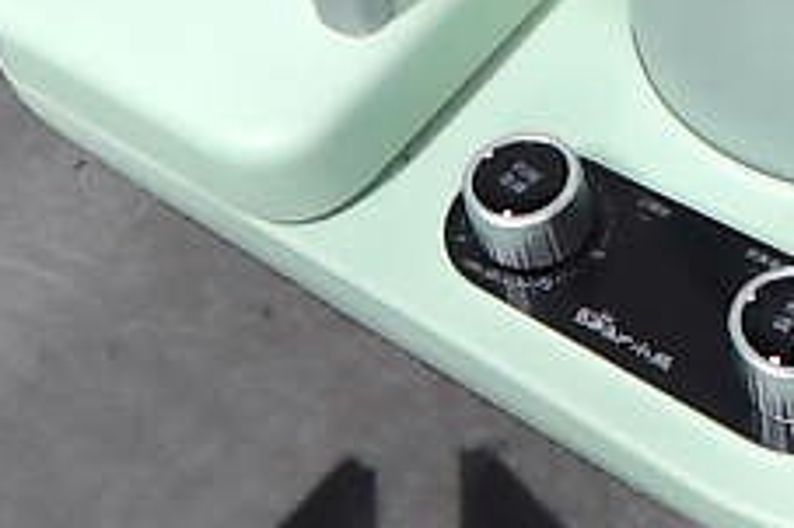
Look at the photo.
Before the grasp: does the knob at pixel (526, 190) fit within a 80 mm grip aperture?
yes
